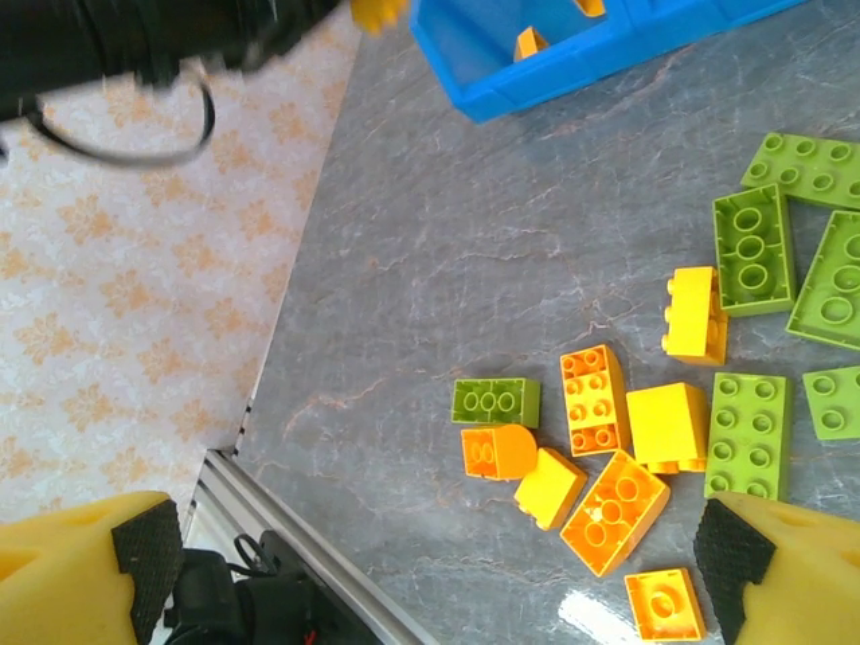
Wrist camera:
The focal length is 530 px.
[request] How big is the sideways gap from the hand to the green lego at pixel (816,171), and which way? [millimeters] A rough figure will do. Reply in plain English.
[reply] Something like 195 mm to the right.
[request] In the gripper's own frame, what's the up/down move from the current aim to the green lego at pixel (816,171)? [millimeters] A rough figure will do. Reply in plain English.
[reply] A correction of 23 mm up.
[request] How far do I need to slide sideways to line up with the small green brick at pixel (493,402)? [millimeters] A rough figure will do. Reply in plain English.
[reply] From here, 40 mm to the right.
